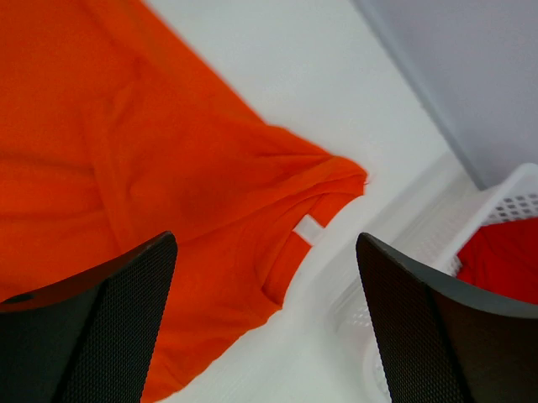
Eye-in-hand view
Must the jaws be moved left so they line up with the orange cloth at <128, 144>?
Yes.
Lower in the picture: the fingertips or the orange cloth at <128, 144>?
The fingertips.
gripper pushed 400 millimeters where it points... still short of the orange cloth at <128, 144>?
No.
